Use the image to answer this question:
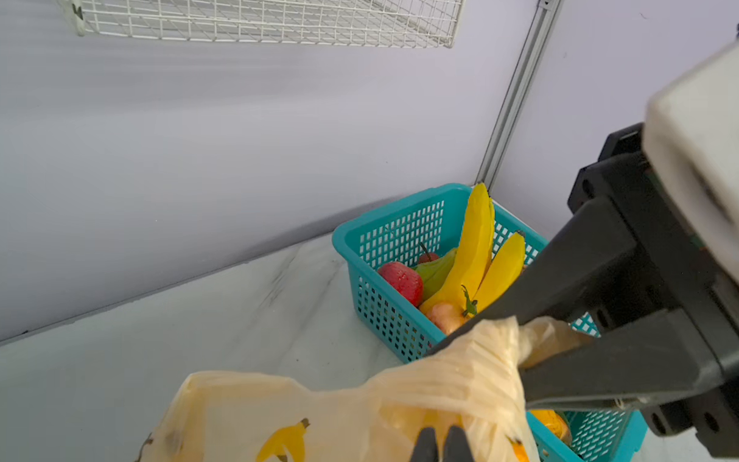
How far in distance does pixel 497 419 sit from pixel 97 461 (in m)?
0.379

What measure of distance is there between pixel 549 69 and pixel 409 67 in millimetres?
317

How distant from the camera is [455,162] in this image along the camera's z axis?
2.608 feet

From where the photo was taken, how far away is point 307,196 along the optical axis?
600 millimetres

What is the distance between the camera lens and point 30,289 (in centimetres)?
44.7

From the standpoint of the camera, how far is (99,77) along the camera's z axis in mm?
386

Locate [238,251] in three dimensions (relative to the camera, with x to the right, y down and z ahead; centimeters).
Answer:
(-16.2, 2.4, 57.6)

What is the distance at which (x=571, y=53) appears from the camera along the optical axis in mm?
683

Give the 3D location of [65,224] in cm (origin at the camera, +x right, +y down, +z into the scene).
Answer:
(-26.8, -0.7, 43.3)

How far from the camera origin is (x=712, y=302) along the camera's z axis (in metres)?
0.105

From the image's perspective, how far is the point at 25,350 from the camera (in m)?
0.435

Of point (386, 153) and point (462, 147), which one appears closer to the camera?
point (386, 153)

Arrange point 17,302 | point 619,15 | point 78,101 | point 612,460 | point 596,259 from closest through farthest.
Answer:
point 596,259 → point 612,460 → point 78,101 → point 17,302 → point 619,15

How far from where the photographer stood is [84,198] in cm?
43.0

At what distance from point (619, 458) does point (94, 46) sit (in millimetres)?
527

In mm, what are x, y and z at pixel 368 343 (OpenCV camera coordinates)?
(4, 123, 496)

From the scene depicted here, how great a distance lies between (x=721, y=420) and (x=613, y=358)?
0.048 m

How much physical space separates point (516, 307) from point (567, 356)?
0.068 feet

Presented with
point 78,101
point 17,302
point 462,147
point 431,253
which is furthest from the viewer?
point 462,147

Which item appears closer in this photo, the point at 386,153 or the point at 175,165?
the point at 175,165

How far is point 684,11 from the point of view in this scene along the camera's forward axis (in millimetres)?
538

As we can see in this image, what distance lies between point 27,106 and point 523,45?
0.696m

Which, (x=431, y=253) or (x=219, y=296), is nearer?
(x=219, y=296)
